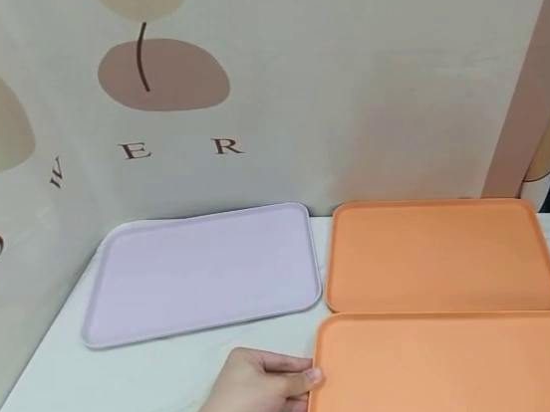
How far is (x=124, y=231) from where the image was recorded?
760mm

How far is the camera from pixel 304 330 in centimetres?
58.3

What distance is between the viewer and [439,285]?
584 mm

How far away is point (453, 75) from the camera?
1.714ft

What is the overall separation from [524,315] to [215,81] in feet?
1.559

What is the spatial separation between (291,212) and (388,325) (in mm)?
274

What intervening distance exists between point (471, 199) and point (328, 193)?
0.221 m

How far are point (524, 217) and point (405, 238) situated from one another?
180 mm

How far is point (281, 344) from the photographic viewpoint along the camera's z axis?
57.2 centimetres

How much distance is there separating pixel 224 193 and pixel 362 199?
0.692 ft

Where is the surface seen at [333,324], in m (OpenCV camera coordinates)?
(0.069, 0.154, 0.547)

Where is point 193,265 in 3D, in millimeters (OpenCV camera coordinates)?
(-110, 93, 693)

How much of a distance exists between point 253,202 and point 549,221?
45.0cm

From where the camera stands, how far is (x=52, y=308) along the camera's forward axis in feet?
2.204

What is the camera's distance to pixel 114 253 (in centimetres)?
73.1

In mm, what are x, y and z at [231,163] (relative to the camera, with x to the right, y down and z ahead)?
(-59, -68, 694)

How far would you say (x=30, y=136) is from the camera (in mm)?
590

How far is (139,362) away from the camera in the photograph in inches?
23.68
